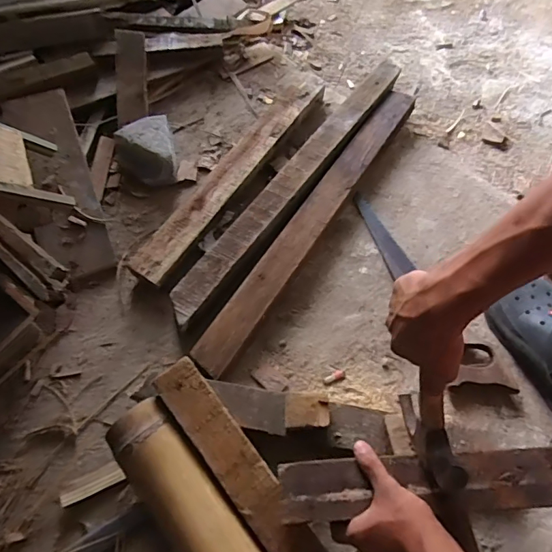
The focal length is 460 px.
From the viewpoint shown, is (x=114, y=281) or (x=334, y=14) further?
(x=334, y=14)

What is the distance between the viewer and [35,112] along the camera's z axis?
2.851ft

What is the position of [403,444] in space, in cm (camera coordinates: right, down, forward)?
(15.7, 20.8, 58.4)

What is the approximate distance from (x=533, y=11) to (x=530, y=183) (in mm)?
676

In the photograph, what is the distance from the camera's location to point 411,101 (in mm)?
961

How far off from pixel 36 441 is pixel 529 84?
1.270 meters

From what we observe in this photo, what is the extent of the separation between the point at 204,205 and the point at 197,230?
56mm

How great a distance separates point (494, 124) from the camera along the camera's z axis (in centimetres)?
102.9

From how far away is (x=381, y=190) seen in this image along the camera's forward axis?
2.936 feet

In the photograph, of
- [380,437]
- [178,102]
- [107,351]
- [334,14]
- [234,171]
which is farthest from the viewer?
[334,14]

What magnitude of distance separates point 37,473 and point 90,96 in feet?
2.414

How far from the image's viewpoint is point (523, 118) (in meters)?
1.051

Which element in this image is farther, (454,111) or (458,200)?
(454,111)

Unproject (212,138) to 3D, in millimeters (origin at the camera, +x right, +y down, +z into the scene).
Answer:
(-132, -289, 957)

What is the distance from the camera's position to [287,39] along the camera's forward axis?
1166 millimetres

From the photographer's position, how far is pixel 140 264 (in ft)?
2.512

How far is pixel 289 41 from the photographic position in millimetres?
1165

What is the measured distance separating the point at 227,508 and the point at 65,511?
23.2 centimetres

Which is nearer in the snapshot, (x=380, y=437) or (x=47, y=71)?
(x=380, y=437)

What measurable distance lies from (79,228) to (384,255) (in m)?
0.541

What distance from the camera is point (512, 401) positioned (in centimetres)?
68.9

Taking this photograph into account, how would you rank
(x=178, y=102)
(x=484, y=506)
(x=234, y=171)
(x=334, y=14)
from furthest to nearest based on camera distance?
1. (x=334, y=14)
2. (x=178, y=102)
3. (x=234, y=171)
4. (x=484, y=506)

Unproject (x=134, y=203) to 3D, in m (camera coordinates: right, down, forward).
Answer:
(-0.273, -0.141, 0.884)
